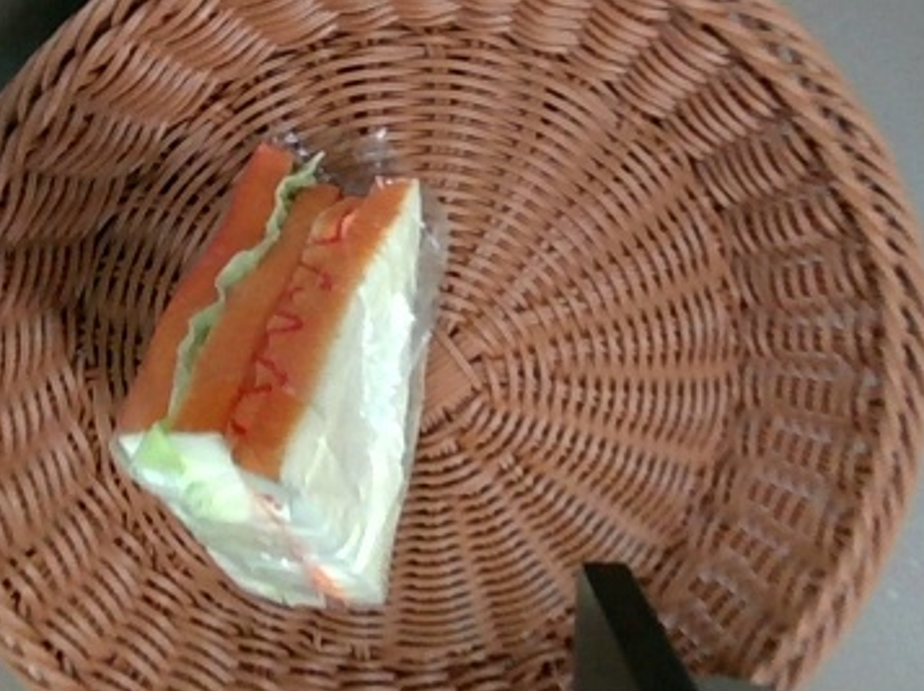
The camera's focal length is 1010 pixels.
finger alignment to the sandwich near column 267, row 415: left: 0.008 m and up: 0.012 m
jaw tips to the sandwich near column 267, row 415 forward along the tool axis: 0.049 m
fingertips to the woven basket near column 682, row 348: 0.195 m
